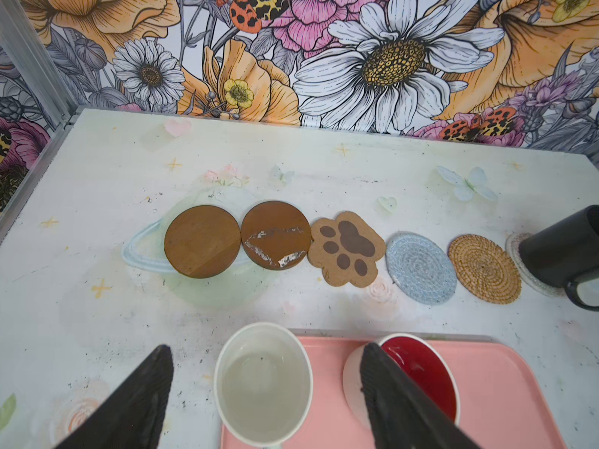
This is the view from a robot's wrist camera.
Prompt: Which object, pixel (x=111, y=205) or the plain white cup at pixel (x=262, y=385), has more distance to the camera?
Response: pixel (x=111, y=205)

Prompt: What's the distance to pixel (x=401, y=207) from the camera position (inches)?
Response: 18.8 in

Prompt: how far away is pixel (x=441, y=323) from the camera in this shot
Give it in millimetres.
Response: 383 mm

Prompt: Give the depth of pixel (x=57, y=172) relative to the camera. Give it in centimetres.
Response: 36.9 cm

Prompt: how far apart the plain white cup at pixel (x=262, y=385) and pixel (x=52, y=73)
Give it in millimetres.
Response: 614 mm

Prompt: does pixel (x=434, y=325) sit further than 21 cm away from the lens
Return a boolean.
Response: true

